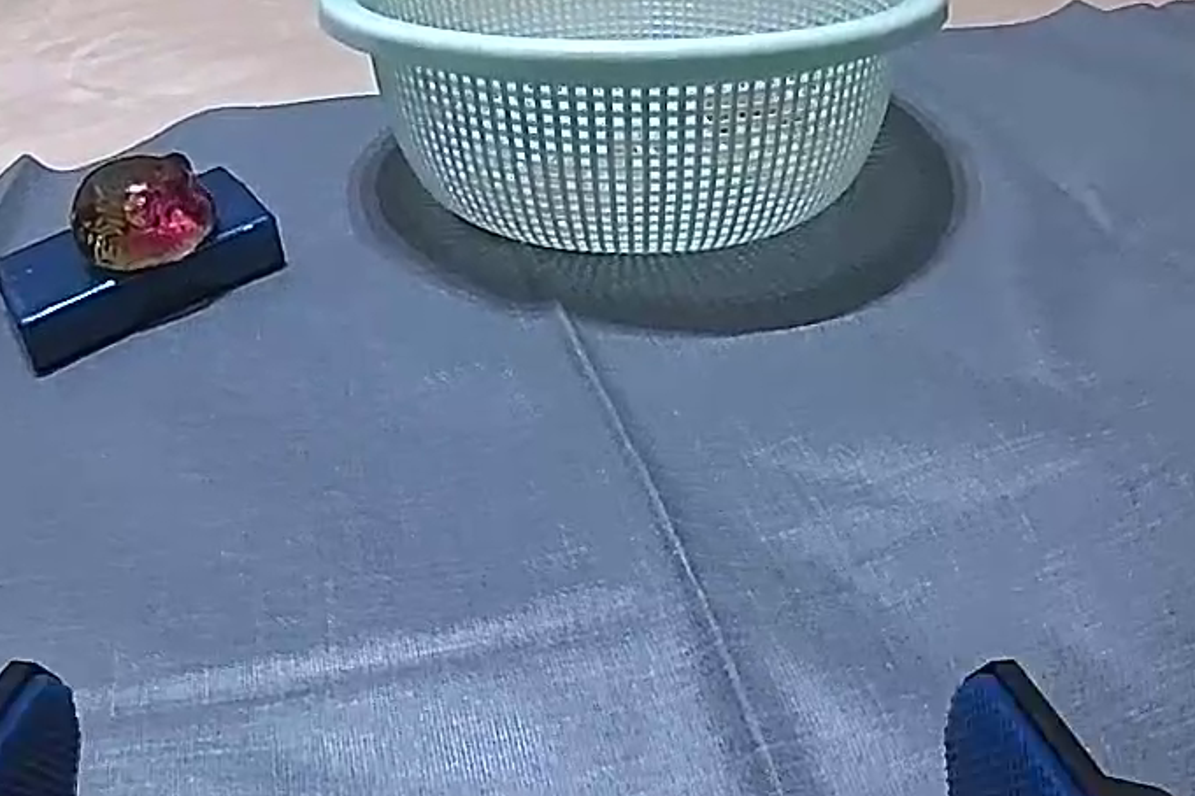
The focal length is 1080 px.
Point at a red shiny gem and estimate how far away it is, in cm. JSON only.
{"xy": [146, 214], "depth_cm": 31.9}
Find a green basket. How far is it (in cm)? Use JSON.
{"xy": [629, 106], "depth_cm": 27.4}
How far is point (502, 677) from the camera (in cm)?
20.3
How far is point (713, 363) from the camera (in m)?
0.284
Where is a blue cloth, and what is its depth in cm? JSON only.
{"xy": [599, 632], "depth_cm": 21.0}
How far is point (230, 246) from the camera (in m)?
0.336
